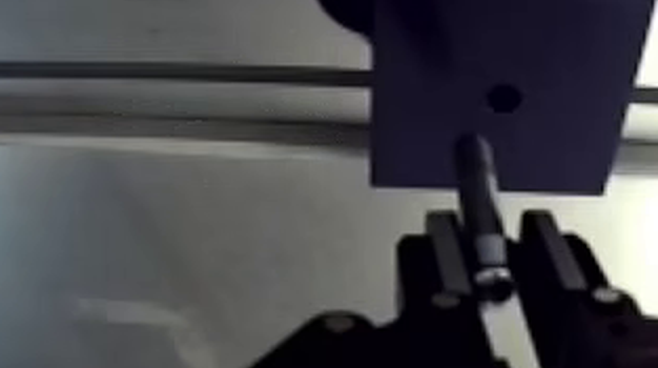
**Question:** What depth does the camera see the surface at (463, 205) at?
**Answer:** 18.8 cm

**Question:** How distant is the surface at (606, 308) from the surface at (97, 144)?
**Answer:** 25.2 cm

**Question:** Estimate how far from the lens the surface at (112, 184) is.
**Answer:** 35.2 cm

